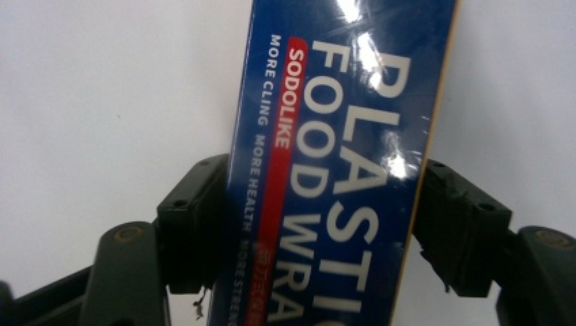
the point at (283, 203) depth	6.9 centimetres
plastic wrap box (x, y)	(340, 163)
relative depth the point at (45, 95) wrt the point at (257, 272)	5.7 centimetres
